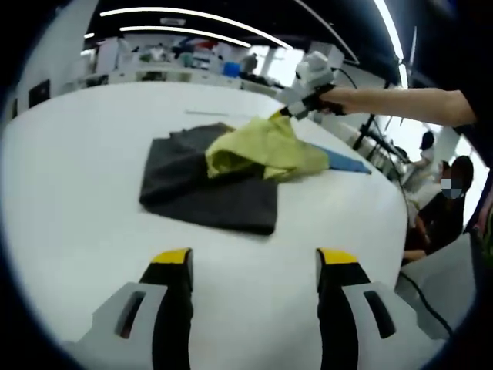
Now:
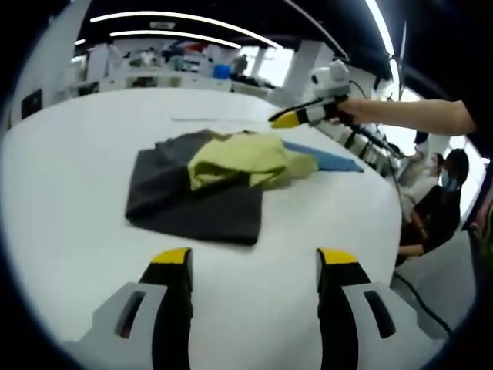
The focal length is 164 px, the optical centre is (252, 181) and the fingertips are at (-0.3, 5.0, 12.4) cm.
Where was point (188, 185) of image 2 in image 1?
[205, 173]
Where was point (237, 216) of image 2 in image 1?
[253, 206]
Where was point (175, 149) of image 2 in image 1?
[190, 139]
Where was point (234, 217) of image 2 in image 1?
[251, 207]
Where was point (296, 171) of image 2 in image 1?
[309, 168]
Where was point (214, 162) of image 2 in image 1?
[233, 150]
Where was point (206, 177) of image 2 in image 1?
[223, 166]
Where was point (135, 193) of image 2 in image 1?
[149, 179]
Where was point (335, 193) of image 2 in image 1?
[344, 192]
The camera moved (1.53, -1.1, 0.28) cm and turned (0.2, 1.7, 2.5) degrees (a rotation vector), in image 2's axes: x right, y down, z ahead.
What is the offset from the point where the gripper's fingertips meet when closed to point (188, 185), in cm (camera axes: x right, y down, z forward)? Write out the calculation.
Match in image 1: (205, 173)
Lens distortion: too large to triangulate
Estimated depth ~ 20.1 cm
Right of the camera ~ -8.4 cm
Down from the camera ~ 0.5 cm
From the fingertips = (right, down, depth) - fingertips = (-8.4, 0.5, 20.1) - (-0.3, 5.0, 12.4) = (-8.1, -4.5, 7.7) cm
If I closed now, would that point be between the fingertips? no
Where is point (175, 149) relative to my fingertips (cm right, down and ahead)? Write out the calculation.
Match in image 1: (190, 139)
Lens distortion: small
Corrected for the turn = (190, 139) rotated by (-0.2, -1.7, -2.5) degrees = (183, 142)
Shift in x = 183 - 175 = 8 px, too small to triangulate
Estimated depth ~ 26.3 cm
Right of the camera ~ -13.7 cm
Down from the camera ~ -5.7 cm
From the fingertips = (right, down, depth) - fingertips = (-13.7, -5.7, 26.3) - (-0.3, 5.0, 12.4) = (-13.4, -10.7, 13.9) cm
If I closed now, would that point be between the fingertips? no
